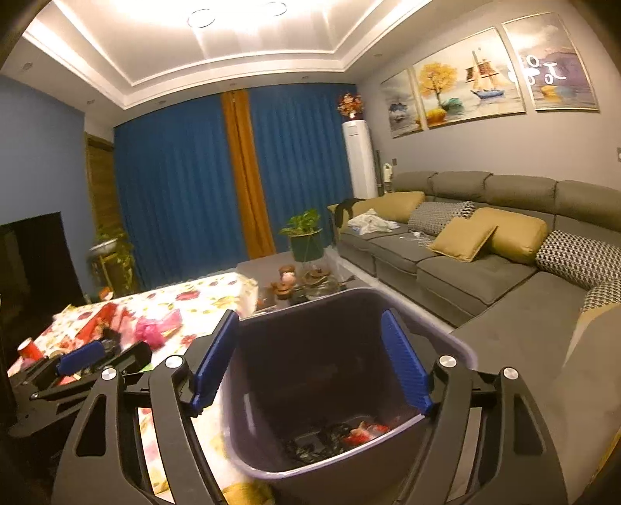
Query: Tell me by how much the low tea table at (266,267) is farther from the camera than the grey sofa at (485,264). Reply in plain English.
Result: Along the optical axis, the low tea table at (266,267) is offset behind the grey sofa at (485,264) by 2.1 feet.
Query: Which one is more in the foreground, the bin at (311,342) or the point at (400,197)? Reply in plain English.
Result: The bin at (311,342) and the point at (400,197) differ in depth, and the closer of them is the bin at (311,342).
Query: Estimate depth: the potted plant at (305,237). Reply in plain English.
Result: The distance from the camera to the potted plant at (305,237) is 4.1 feet.
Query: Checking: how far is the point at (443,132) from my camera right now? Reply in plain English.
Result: The camera sees the point at (443,132) at a depth of 6.1 feet.
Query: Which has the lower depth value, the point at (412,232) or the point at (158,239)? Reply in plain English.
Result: Weighing the point at (412,232) against the point at (158,239) for camera distance, the nearer is the point at (412,232).
